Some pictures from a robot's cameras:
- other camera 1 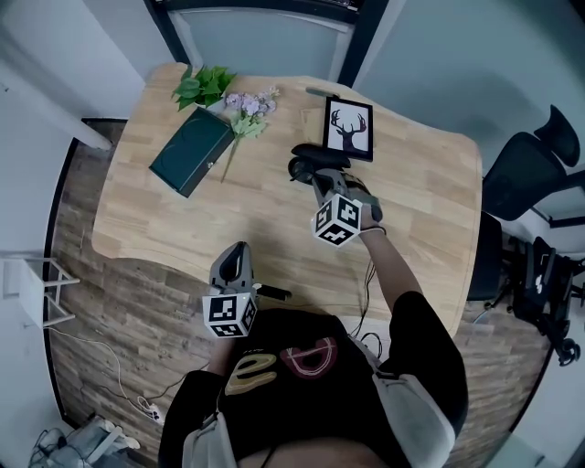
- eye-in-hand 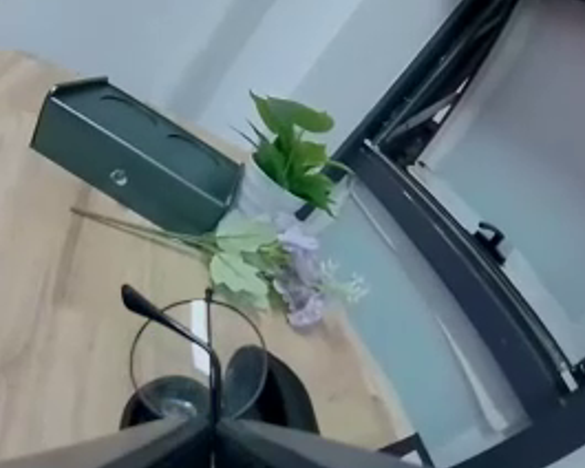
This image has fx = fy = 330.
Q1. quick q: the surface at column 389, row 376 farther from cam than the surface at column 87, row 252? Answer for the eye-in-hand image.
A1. Yes

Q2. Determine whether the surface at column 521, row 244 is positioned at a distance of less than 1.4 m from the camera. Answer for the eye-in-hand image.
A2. Yes

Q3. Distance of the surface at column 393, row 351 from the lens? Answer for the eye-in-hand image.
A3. 0.824 m

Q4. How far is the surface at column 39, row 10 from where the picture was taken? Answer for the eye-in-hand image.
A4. 1.192 m

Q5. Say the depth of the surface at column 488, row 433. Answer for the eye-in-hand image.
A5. 0.582 m

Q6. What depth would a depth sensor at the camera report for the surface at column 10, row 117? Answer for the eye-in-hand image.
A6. 0.322 m

